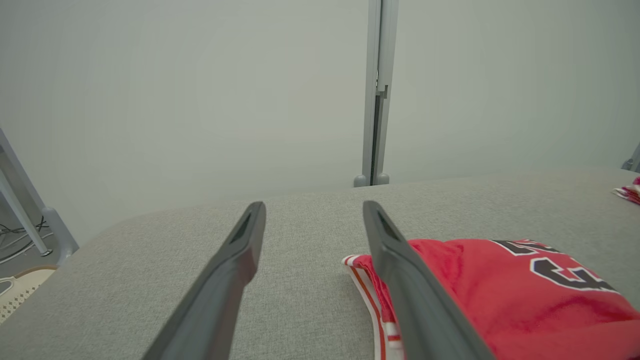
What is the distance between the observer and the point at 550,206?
36.1cm

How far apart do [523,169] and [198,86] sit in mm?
1073

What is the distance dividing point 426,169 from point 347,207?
21.09 inches

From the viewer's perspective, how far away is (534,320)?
0.16m

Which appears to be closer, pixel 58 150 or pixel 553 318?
pixel 553 318

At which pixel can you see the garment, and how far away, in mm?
[500,295], 177 mm

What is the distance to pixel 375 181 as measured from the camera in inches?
32.48

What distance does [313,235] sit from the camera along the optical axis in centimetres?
32.2

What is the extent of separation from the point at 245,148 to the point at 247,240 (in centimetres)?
67.9

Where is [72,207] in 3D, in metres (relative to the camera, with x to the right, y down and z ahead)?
(-0.781, 0.053, 0.727)

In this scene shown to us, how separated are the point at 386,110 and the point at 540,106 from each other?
1.652 feet

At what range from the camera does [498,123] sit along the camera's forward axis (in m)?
0.76

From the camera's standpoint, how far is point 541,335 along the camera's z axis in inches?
6.11

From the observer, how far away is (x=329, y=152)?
75.2 centimetres

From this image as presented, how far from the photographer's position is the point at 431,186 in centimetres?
45.6

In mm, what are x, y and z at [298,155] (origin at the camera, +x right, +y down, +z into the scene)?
(-72, -107, 744)

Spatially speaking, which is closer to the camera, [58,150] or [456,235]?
[456,235]

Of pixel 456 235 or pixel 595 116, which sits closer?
pixel 456 235
